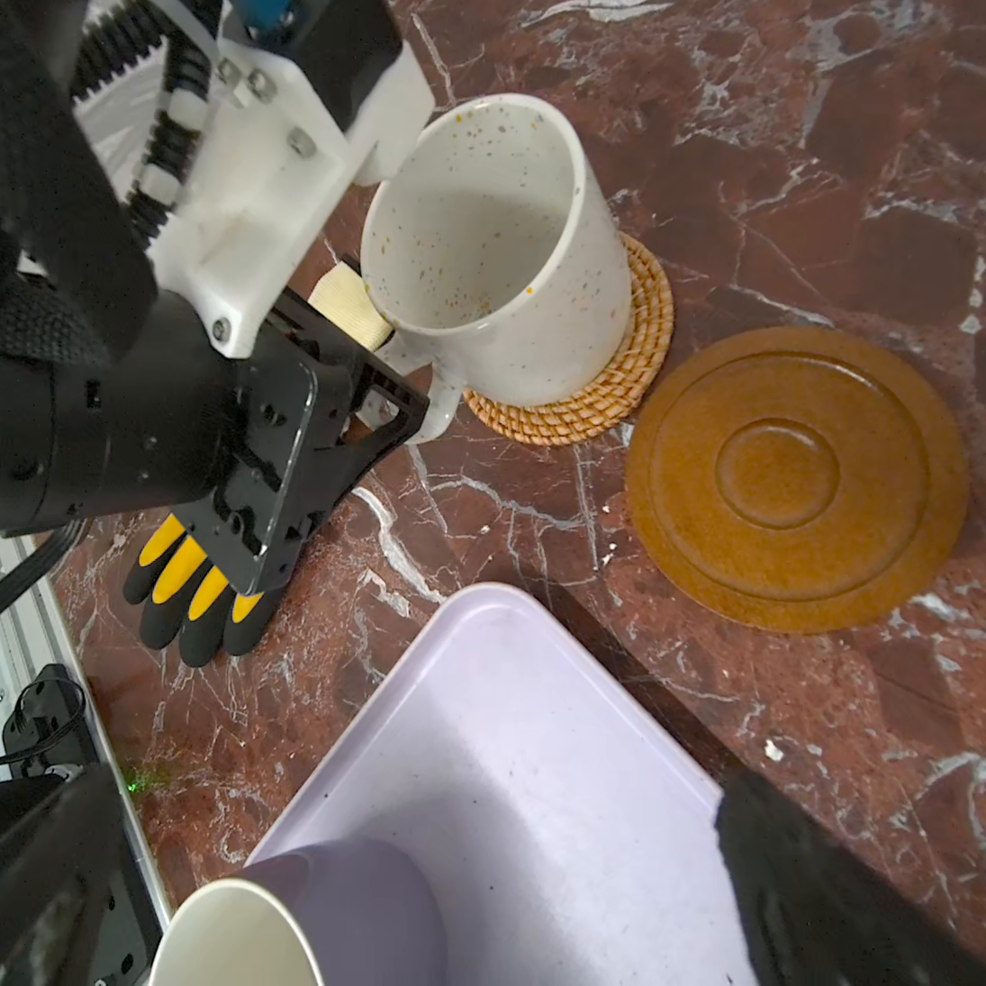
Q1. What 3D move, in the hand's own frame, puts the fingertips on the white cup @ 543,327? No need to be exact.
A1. It needs 5 cm right, 3 cm up and 15 cm forward.

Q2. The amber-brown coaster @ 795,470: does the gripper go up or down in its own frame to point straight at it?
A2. For pointing at the amber-brown coaster @ 795,470, the required vertical shift in the end effector's frame is down.

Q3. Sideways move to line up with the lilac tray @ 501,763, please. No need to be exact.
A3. 4 cm right or so.

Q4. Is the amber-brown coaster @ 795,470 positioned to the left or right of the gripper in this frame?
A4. From what I can see, right.

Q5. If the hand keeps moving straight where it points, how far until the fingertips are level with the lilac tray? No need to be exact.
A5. 12 cm more.

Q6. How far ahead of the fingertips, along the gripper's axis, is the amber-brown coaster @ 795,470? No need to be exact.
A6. 14 cm more.

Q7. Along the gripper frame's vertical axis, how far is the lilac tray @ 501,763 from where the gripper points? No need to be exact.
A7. The up/down move of the end effector in its own frame that lines it up with the lilac tray @ 501,763 is 14 cm down.

